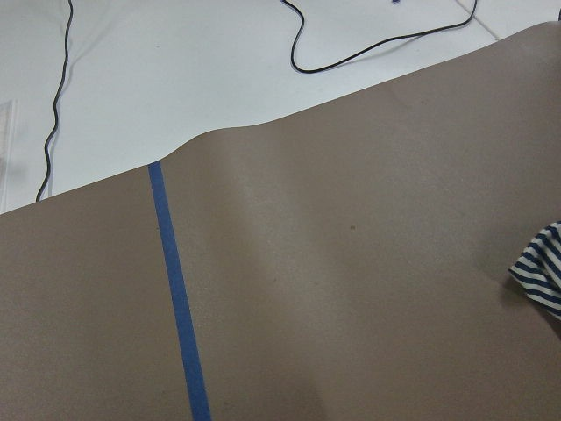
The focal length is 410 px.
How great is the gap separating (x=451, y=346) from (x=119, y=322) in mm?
200

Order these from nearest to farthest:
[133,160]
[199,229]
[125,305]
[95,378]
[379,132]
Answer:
[95,378], [125,305], [199,229], [379,132], [133,160]

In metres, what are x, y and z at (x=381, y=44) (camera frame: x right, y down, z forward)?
(0.131, -0.219, 0.529)

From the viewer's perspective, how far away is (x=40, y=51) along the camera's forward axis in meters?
0.629

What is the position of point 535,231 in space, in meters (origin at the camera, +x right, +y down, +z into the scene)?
(0.157, 0.011, 0.251)

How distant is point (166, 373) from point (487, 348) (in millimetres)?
181

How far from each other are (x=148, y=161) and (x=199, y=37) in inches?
9.03

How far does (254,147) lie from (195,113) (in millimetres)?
218

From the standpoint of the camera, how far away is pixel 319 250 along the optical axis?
0.266 meters

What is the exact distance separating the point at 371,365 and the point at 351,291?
0.143ft

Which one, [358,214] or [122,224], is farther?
[122,224]

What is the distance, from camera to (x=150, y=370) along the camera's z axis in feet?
0.790

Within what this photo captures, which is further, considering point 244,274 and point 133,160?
point 133,160

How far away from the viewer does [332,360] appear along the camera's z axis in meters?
0.228

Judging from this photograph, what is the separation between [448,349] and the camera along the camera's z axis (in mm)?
223

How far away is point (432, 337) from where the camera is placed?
0.228 metres

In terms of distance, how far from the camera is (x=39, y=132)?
52.9 centimetres

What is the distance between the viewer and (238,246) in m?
0.276

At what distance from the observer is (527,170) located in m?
0.275

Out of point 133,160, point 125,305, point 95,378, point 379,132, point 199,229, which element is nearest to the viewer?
point 95,378

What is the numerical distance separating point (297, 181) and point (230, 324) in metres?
0.113

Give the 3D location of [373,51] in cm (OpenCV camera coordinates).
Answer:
(11.9, -20.8, 52.4)

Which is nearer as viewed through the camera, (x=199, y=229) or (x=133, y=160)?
(x=199, y=229)
